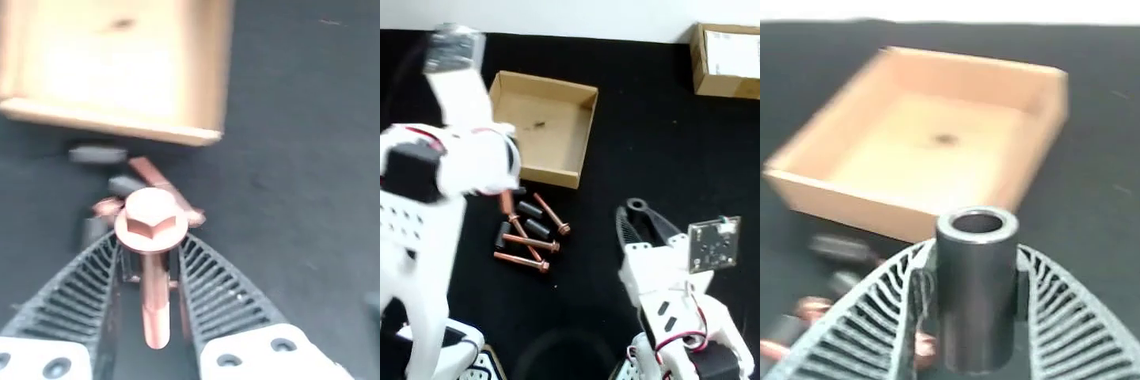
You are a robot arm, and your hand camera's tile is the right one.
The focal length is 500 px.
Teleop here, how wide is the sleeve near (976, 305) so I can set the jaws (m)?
0.019 m

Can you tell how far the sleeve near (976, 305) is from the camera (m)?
0.119 m

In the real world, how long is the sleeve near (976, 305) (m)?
0.042 m

